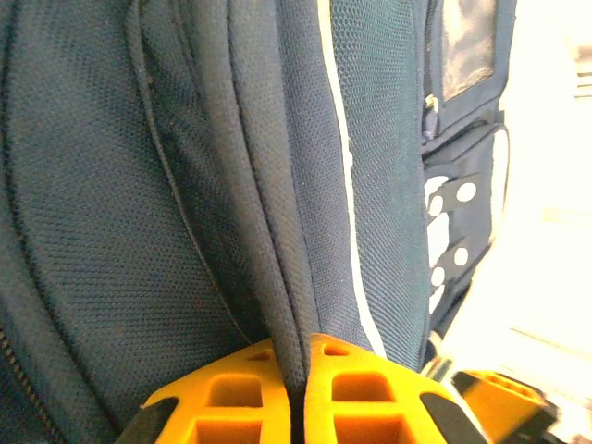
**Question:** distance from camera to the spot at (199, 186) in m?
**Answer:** Around 0.074 m.

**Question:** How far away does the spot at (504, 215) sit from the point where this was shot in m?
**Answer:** Around 0.515 m.

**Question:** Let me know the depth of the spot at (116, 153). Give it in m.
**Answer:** Around 0.070 m.

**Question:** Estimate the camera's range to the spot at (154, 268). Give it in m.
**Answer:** Around 0.074 m.

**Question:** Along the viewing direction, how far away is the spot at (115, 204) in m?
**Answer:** Around 0.070 m.

